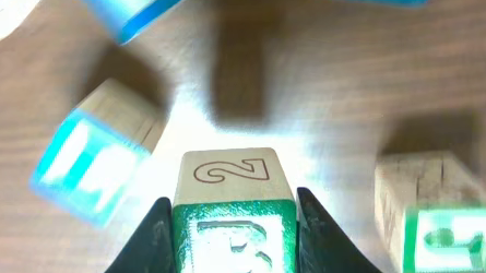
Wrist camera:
### What's the minimum gripper opening that fits around the blue T-like block seen at (92, 158)?
A: 0.101 metres B: 0.053 metres C: 0.028 metres D: 0.190 metres
C: 0.028 metres

### Find the distance between the cube seen at (235, 213) and the camera.
A: 0.084 metres B: 0.151 metres
A: 0.084 metres

### Need depth of the blue T-like block seen at (92, 158) from the camera.
A: 0.115 metres B: 0.059 metres C: 0.437 metres D: 0.225 metres
A: 0.115 metres

### how far between the cube seen at (235, 213) and the blue T-like block seen at (92, 158)
A: 0.056 metres B: 0.084 metres
A: 0.056 metres

